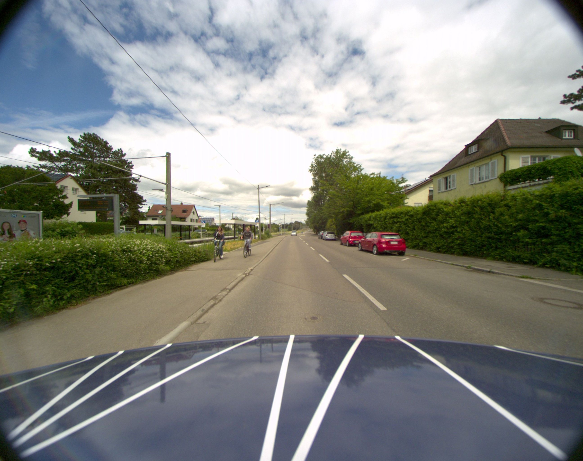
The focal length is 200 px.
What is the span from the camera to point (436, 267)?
898cm

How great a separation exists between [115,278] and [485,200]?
14.6 m

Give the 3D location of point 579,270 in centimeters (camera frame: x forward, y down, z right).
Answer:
(637, 116, 891)

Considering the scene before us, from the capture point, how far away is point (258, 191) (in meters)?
32.4

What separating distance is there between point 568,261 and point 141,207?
60746 millimetres

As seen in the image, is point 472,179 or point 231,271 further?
point 472,179

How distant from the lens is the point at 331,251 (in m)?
15.7

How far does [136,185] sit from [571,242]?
2342 inches

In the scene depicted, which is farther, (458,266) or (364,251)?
(364,251)

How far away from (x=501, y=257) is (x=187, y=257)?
44.8 ft

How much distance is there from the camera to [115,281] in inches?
216

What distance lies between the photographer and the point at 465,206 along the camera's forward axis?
10792mm

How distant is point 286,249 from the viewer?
58.9 ft

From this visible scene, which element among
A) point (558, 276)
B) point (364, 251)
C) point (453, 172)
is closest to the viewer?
point (558, 276)

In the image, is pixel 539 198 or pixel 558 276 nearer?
pixel 558 276

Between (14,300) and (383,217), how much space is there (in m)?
21.9

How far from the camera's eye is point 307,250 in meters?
16.5

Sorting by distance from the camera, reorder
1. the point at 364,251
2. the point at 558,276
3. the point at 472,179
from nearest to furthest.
1. the point at 558,276
2. the point at 364,251
3. the point at 472,179

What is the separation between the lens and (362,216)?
28737 mm

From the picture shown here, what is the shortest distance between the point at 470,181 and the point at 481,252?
41.3 ft

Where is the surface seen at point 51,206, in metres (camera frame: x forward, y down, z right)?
(23.09, -2.95, -27.15)

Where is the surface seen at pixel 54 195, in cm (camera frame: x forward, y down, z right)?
(2333, -427, -2714)

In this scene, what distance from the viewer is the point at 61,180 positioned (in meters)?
29.9
